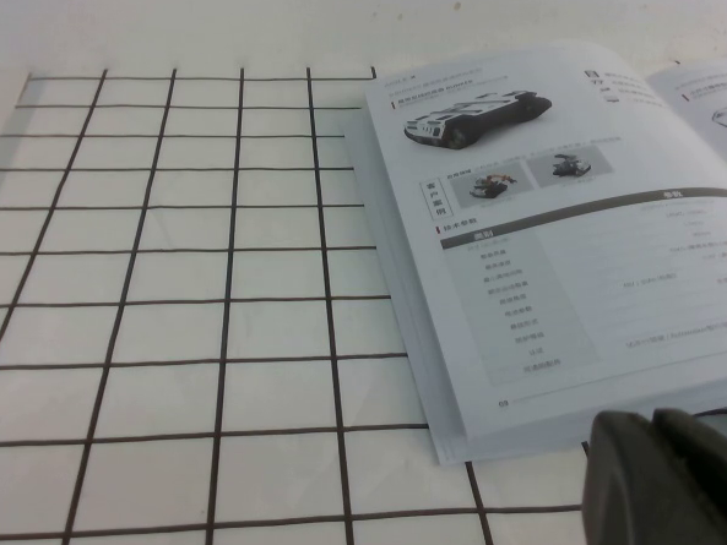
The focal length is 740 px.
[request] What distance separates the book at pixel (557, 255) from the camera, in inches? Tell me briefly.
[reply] Seen from the camera, the book at pixel (557, 255) lies at a depth of 13.6in.
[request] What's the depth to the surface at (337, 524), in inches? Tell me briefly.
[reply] Looking through the camera, the surface at (337, 524) is about 10.4in away.
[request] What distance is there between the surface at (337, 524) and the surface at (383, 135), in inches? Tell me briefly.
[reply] The Euclidean distance from the surface at (337, 524) to the surface at (383, 135) measures 10.1in.
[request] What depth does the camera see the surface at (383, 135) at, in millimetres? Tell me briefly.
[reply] The distance between the lens and the surface at (383, 135) is 452mm.
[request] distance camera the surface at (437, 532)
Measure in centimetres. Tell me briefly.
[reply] The surface at (437, 532) has a depth from the camera of 26.3cm.
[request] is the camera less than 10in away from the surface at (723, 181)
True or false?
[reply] false
